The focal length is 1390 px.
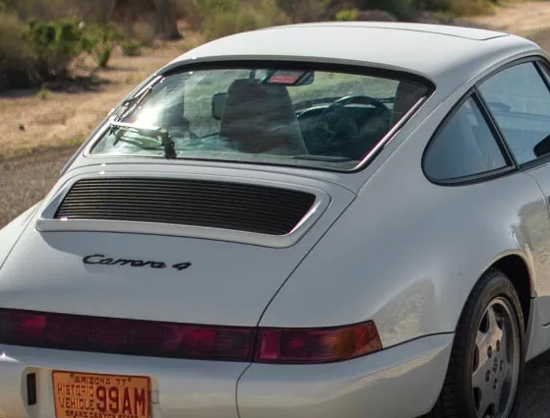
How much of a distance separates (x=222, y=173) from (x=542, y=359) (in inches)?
87.6

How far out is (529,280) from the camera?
5.32 meters

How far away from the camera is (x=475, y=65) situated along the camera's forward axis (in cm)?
557

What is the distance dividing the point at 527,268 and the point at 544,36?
925 inches

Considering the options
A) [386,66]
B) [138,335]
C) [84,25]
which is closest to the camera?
[138,335]

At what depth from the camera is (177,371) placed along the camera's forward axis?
4.33 m

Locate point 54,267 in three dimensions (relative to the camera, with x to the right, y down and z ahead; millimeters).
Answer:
(-741, 195, 4699)

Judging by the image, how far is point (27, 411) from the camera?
4565 millimetres

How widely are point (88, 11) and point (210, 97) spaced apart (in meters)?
25.1

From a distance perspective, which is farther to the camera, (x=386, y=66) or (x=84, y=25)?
(x=84, y=25)

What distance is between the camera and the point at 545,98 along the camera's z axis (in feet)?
19.9

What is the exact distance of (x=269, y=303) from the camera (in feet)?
14.3

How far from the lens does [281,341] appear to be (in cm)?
431

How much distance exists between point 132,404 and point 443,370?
1054mm

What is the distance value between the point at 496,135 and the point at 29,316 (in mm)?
2006

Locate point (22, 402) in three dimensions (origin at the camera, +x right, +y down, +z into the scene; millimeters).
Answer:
(-822, 630, 4538)

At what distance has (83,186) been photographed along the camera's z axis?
512cm

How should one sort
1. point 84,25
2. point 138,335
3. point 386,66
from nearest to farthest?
point 138,335 < point 386,66 < point 84,25

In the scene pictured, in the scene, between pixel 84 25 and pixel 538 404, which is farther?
pixel 84 25

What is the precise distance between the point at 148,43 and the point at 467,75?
870 inches

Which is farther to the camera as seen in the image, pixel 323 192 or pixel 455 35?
pixel 455 35

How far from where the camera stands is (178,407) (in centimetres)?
434

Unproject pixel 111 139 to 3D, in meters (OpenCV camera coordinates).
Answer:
(-0.65, -0.28, 5.54)
